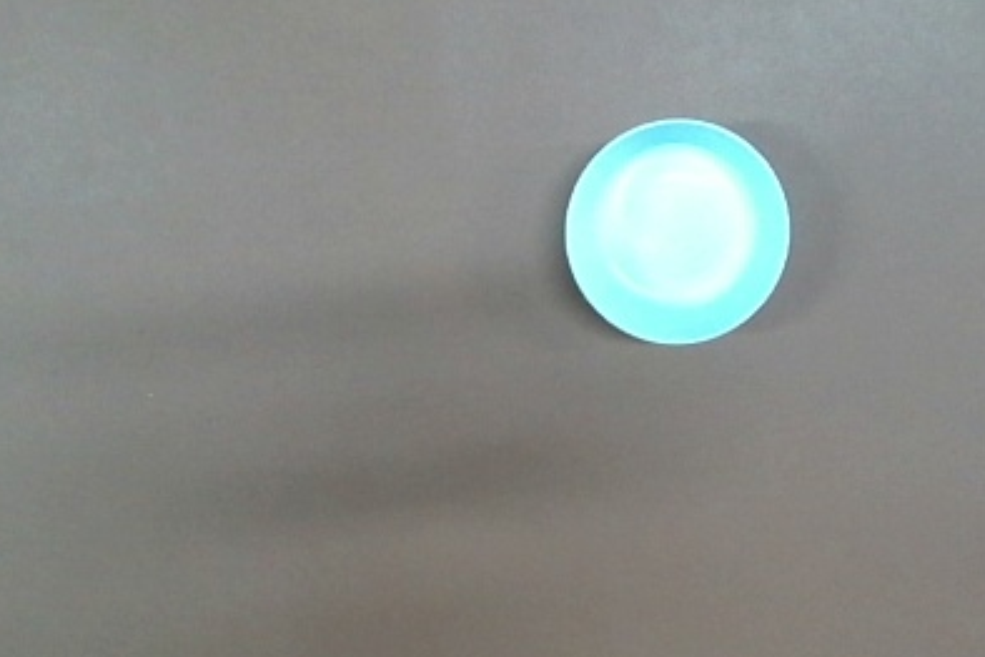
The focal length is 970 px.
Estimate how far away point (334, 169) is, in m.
0.563
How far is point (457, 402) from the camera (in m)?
0.597
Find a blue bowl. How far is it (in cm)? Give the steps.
Pixel: (680, 211)
Opposite edges: (567, 231), (788, 231)
Size in the image = 788 - 567 = 221 px
Actual size: about 12.3 cm
Distance from the camera = focal length * actual size / size in the image = 970 * 12.3 / 221 = 54.0 cm
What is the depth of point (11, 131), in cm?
56.8
